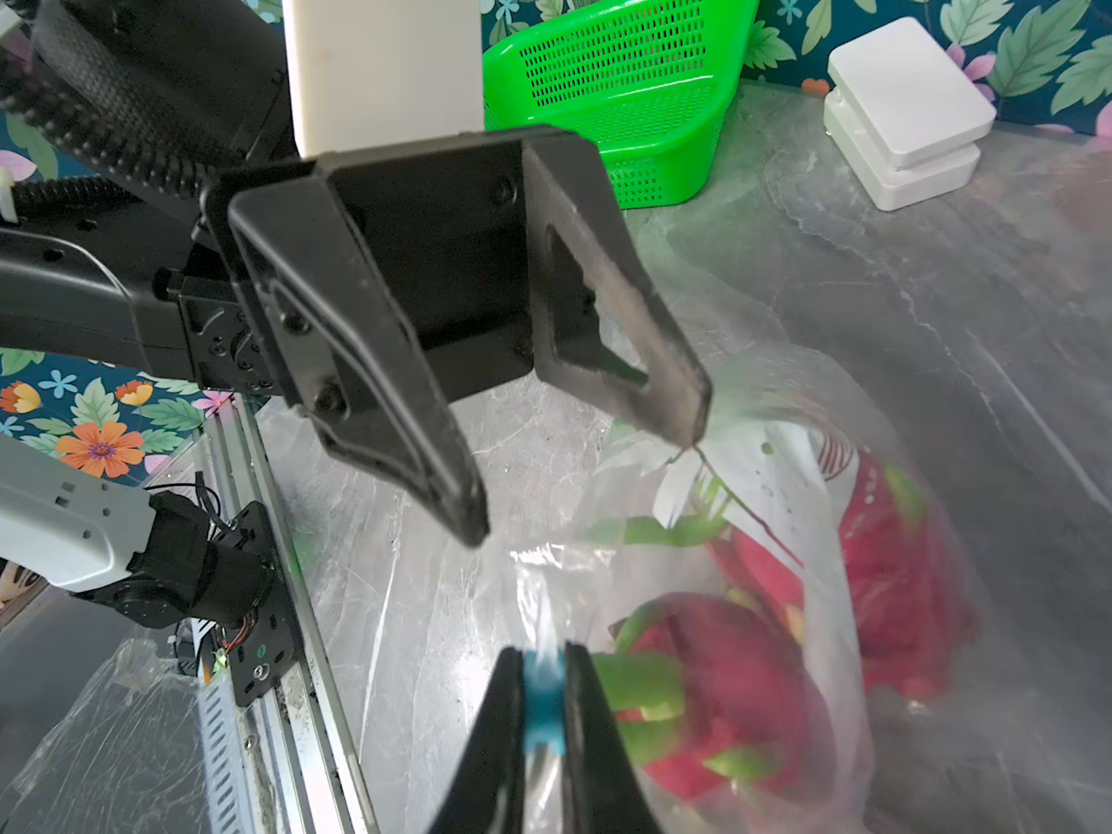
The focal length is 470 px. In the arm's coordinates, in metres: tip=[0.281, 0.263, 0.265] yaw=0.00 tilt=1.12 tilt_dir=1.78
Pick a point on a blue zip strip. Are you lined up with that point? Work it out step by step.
Blue zip strip: pixel (542, 721)
Where the gripper would land, going straight down: (695, 731)
Gap right in the picture ≈ 0.009 m (measured in the arm's xy plane; from this camera angle, the point appears left of the landing spot)
Gap up in the picture ≈ -0.009 m (measured in the arm's xy plane; from this camera angle, the point appears above the landing spot)
Picture right, in the arm's axes = (cos(yaw), sin(yaw)) = (cos(0.00), sin(0.00)) = (1.000, 0.000)
Picture up, in the arm's axes = (-sin(yaw), cos(yaw)) = (0.000, 1.000)
Move = gap right * picture right + gap up * picture up = 0.009 * (1.000, 0.000) + (-0.009) * (0.000, 1.000) = (0.009, -0.009) m
New position = tip + move = (0.281, 0.263) + (0.009, -0.009) = (0.290, 0.254) m
Length of the move = sqrt(0.009^2 + (-0.009)^2) = 0.013 m
Lined up (within 0.02 m)? 0.013 < 0.02, so yes
